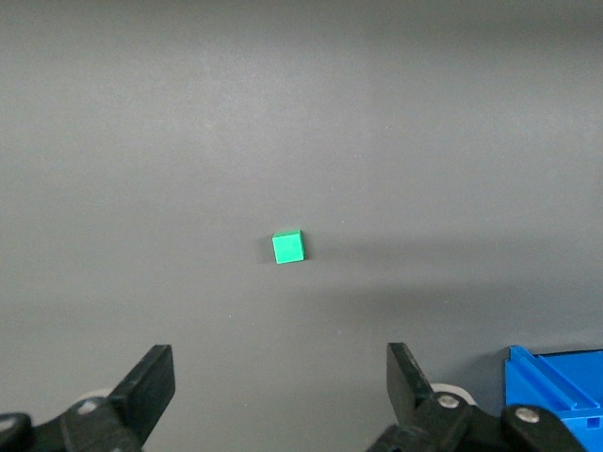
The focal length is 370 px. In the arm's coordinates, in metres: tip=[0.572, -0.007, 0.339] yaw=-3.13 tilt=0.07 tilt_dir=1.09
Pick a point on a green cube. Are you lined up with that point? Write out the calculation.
Green cube: pixel (287, 244)
Spot straight below the gripper: (305, 238)
Error right in the image ≈ -0.023 m
Error up in the image ≈ -0.005 m
Image right, in the arm's axes = (cos(yaw), sin(yaw)) = (cos(-3.13), sin(-3.13)) = (-1.000, -0.012)
Image up, in the arm's axes = (-sin(yaw), cos(yaw)) = (0.012, -1.000)
Move = error right * image right + error up * image up = -0.023 * (-1.000, -0.012) + (-0.005) * (0.012, -1.000) = (0.023, 0.005) m
Target = tip + move = (0.572, -0.007) + (0.023, 0.005) = (0.595, -0.002) m
Length of the move = sqrt(0.023^2 + 0.005^2) = 0.024 m
Lined up (within 0.02 m)? 0.024 >= 0.02, so no
